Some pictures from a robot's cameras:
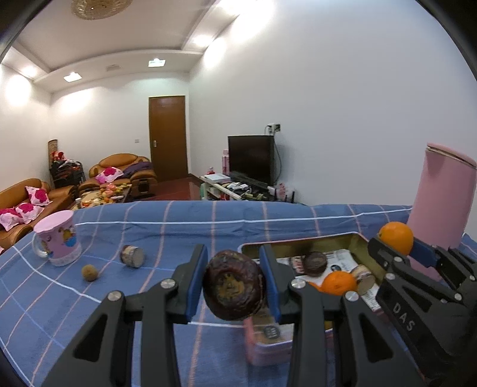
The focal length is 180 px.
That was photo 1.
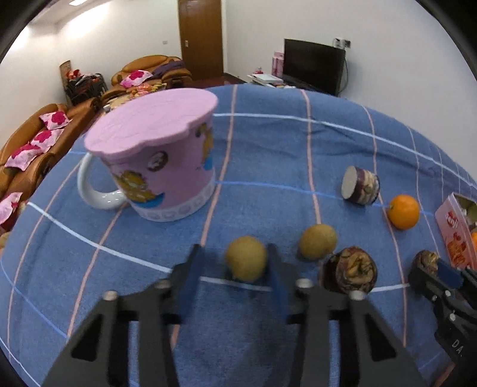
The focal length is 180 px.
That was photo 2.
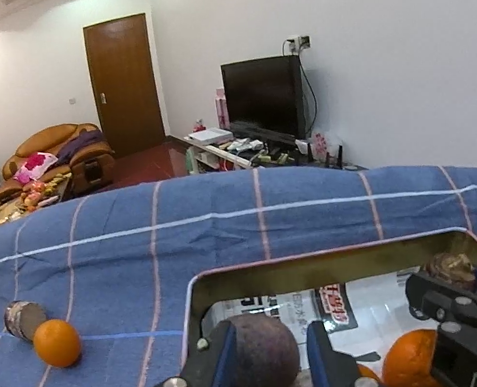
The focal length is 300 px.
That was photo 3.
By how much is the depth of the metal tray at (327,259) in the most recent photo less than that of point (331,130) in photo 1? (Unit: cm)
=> 89.3 cm.
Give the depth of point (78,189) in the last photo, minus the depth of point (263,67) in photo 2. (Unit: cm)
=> 78.1 cm.
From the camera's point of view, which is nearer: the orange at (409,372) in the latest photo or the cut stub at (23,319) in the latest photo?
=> The orange.
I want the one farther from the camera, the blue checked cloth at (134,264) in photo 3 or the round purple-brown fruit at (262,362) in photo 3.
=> The blue checked cloth.
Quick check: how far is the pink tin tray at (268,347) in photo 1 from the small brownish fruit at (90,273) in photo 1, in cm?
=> Roughly 25.8 cm.
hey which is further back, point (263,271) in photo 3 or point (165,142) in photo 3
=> Point (165,142) in photo 3.
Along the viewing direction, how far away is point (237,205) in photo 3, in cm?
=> Roughly 23.7 cm.
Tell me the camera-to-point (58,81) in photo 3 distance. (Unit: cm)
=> Roughly 334.1 cm.
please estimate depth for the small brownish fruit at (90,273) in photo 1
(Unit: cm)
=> Roughly 19.7 cm.
